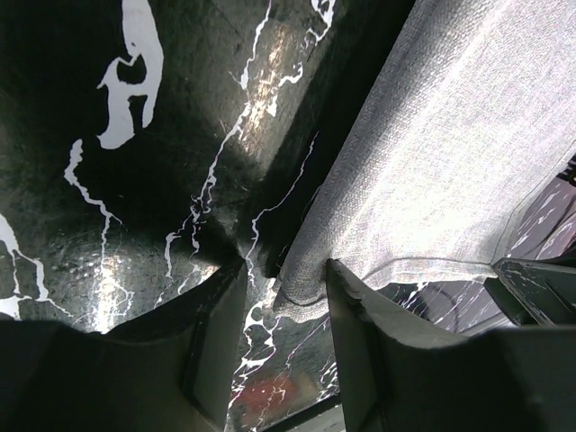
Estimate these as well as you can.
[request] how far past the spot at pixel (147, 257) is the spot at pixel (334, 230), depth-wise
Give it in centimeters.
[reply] 2.6 cm
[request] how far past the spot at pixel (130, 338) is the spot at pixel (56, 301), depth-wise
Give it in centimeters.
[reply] 5.0 cm
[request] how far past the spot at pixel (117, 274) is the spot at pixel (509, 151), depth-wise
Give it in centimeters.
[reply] 9.2 cm
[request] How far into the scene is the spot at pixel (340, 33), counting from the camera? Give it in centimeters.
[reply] 10.7 cm
